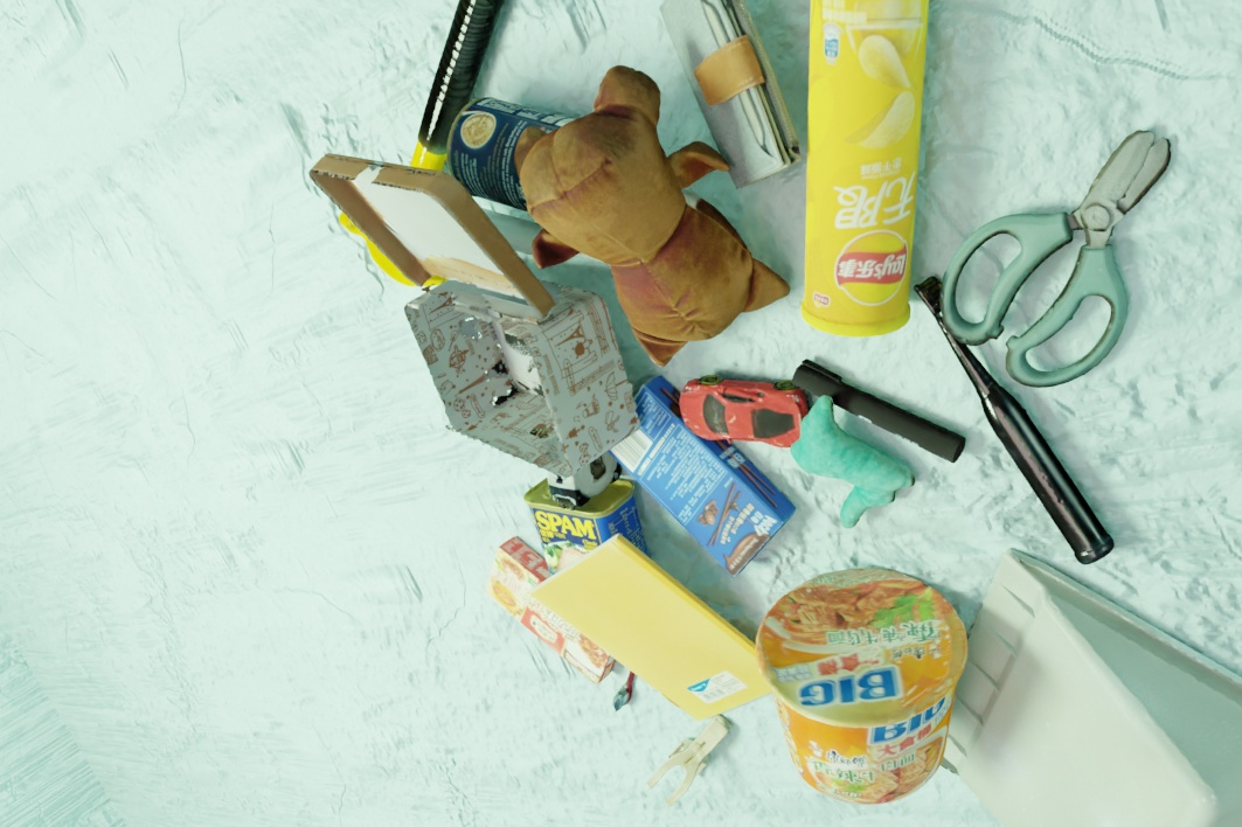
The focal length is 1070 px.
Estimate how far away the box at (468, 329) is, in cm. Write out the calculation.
Edges: (403, 165), (579, 477)
Real size ≈ 27.2 cm
Size in pixels = √((579 - 403)² + (477 - 165)²) = 358 px
Distance from the camera = focal length × real size / size in pixels = 1070 × 27.2 / 358 = 81.3 cm
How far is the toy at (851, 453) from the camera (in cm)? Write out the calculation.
Edges: (813, 402), (889, 503)
Real size ≈ 9.2 cm
Size in pixels = √((889 - 813)² + (503 - 402)²) = 126 px
Distance from the camera = focal length × real size / size in pixels = 1070 × 9.2 / 126 = 78.1 cm
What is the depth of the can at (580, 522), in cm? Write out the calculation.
Edges: (537, 530), (638, 509)
Real size ≈ 9.1 cm
Size in pixels = √((638 - 537)² + (530 - 509)²) = 103 px
Distance from the camera = focal length × real size / size in pixels = 1070 × 9.1 / 103 = 94.5 cm
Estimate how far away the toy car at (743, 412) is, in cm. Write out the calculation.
Edges: (678, 400), (808, 412)
Real size ≈ 9.8 cm
Size in pixels = √((808 - 678)² + (412 - 400)²) = 131 px
Distance from the camera = focal length × real size / size in pixels = 1070 × 9.8 / 131 = 80.0 cm
